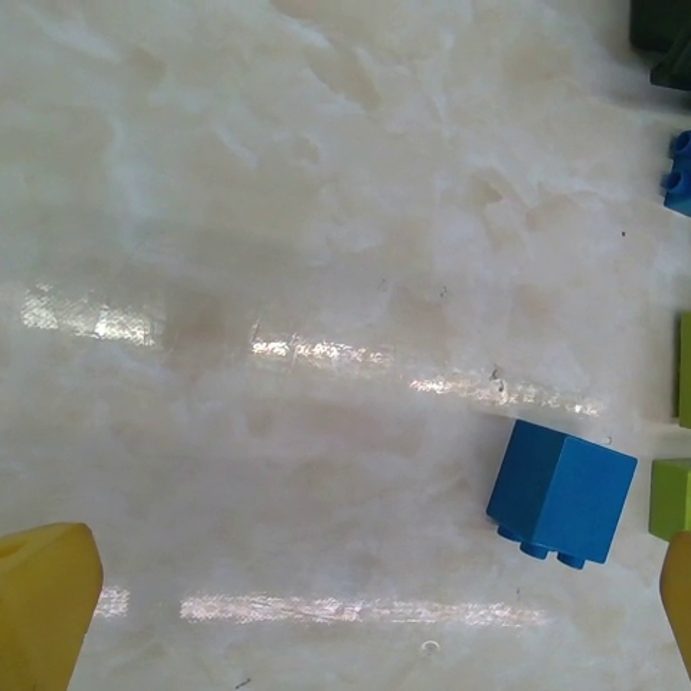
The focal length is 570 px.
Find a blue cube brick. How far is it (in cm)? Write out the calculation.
Pixel: (562, 490)
Endpoints: (497, 477), (619, 518)
Size in the image = √((619 − 497)² + (518 − 477)²) = 129 px
Physical size ≈ 4.4 cm
Distance = focal length × physical size / size in the image = 570 × 4.4 / 129 = 19.4 cm
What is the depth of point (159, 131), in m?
0.18
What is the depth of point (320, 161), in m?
0.19
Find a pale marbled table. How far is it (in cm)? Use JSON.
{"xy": [213, 216], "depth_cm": 18.3}
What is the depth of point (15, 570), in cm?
7.4
